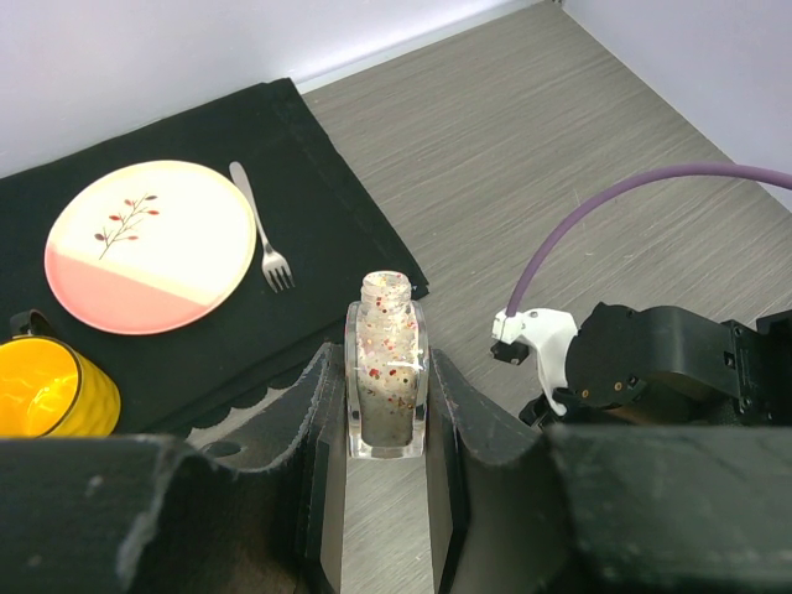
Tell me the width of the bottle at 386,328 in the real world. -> 1.9 cm
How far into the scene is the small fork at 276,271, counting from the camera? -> 50.6 cm
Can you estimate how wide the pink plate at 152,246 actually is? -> 20.6 cm
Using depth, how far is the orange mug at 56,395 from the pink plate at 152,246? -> 16.7 cm
